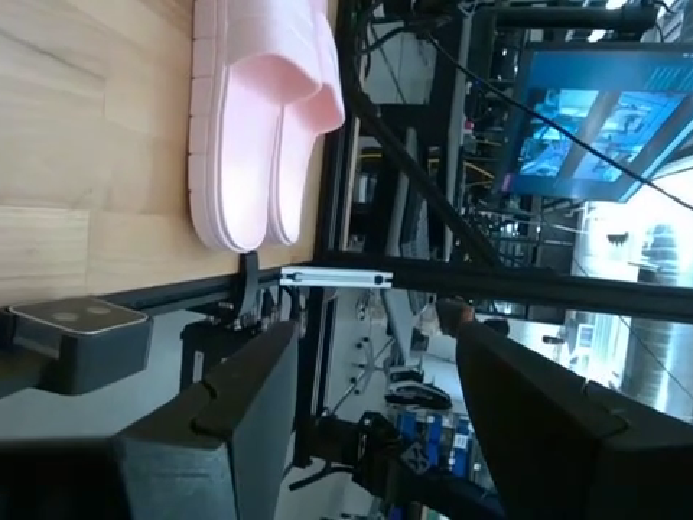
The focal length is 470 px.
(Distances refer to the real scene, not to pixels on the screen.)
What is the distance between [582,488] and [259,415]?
0.05 metres

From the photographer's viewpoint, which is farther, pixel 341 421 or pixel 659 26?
pixel 659 26

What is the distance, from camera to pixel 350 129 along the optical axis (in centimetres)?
63.6

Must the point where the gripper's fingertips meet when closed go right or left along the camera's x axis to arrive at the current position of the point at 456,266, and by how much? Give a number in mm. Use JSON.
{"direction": "right", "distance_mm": 125}

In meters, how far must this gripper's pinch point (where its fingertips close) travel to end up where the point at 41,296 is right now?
0.19

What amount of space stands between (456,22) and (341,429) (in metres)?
0.85

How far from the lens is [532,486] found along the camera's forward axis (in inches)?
2.94

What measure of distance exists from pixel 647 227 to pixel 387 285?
4078 millimetres

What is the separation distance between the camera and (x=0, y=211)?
19.2cm

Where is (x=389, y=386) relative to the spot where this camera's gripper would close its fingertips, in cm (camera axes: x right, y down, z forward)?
(41.6, 124.7, 456.7)

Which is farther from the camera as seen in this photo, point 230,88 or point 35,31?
point 230,88

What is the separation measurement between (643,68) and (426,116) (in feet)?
1.40

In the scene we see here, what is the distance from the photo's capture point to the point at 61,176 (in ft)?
0.72

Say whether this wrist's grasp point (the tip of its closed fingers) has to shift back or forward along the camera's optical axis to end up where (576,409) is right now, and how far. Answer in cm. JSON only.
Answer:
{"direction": "back", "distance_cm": 4.4}

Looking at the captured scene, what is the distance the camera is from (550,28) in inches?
40.89

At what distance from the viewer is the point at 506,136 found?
4.036ft

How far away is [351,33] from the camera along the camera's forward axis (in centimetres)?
59.6

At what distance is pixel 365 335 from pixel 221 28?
4770mm

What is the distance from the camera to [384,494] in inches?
24.38

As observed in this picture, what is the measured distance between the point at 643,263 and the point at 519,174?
3.07 m

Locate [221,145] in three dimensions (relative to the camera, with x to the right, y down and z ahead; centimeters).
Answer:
(-8.3, -7.6, 30.9)

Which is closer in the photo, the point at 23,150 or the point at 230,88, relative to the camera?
the point at 23,150

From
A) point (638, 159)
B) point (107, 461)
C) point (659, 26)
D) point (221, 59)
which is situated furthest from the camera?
point (638, 159)

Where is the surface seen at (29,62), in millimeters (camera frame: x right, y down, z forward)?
(-136, -84, 197)

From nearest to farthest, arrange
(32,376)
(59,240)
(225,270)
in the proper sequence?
(32,376) → (59,240) → (225,270)

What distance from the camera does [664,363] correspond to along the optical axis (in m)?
3.58

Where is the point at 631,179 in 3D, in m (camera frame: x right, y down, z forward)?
(0.797, -0.224, 1.309)
